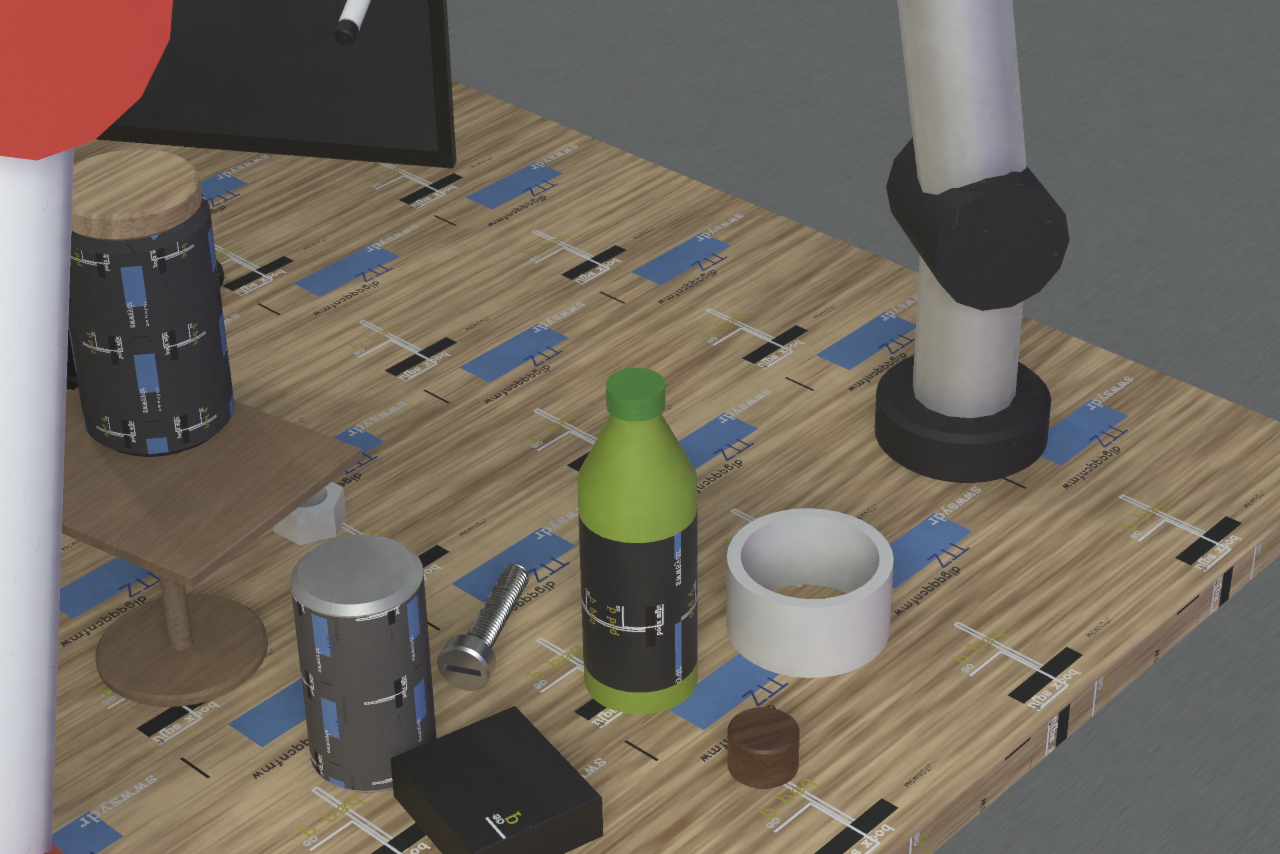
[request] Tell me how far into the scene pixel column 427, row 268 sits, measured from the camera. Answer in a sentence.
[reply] From where the picture was taken, pixel column 427, row 268 is about 5.7 ft away.
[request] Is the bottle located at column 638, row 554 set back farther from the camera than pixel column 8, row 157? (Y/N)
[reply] Y
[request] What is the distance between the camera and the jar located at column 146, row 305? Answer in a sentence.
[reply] In this image, the depth of the jar located at column 146, row 305 is roughly 4.1 ft.
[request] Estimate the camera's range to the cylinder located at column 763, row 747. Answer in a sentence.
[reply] The camera's distance to the cylinder located at column 763, row 747 comes out to 4.1 ft.
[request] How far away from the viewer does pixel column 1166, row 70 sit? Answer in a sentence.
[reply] From where the picture was taken, pixel column 1166, row 70 is about 12.4 ft away.
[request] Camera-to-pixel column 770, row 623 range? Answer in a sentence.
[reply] The distance from the camera to pixel column 770, row 623 is 4.4 ft.
